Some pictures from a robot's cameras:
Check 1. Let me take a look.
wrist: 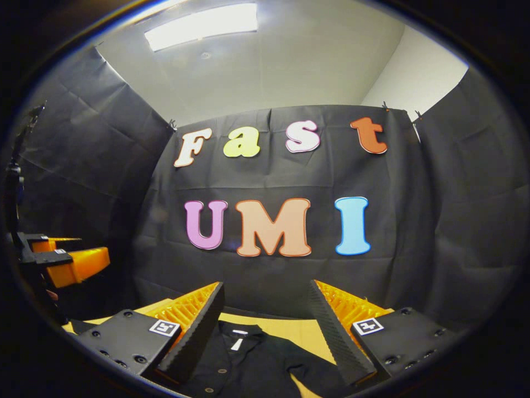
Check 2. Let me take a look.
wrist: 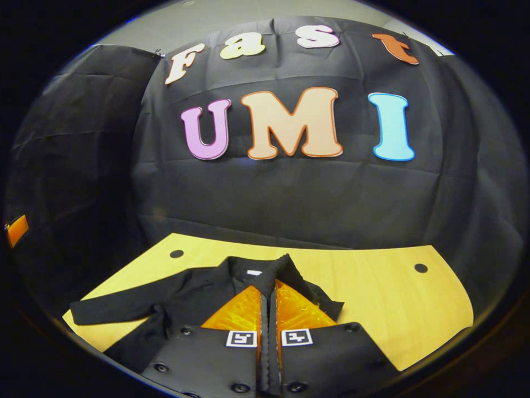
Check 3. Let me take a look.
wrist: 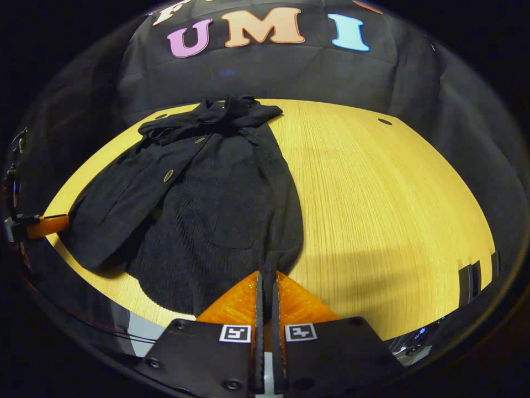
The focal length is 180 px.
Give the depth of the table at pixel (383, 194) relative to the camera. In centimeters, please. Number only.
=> 22.0
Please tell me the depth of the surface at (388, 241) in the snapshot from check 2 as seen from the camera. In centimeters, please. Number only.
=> 55.0
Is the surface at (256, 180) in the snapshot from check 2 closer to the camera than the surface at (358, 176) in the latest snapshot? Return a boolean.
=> False
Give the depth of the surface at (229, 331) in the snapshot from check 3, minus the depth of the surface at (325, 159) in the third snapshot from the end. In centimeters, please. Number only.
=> -75.8
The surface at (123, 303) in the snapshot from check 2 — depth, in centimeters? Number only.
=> 22.2
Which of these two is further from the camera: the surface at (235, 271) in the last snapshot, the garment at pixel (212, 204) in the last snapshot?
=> garment at pixel (212, 204) in the last snapshot
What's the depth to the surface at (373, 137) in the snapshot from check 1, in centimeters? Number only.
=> 78.4
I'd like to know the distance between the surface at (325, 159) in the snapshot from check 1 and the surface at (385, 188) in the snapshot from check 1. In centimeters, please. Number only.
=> 32.6
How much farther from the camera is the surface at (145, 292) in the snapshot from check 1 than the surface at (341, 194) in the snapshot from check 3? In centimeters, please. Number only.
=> 51.3
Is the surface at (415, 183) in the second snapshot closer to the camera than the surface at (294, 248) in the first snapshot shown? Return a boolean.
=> True
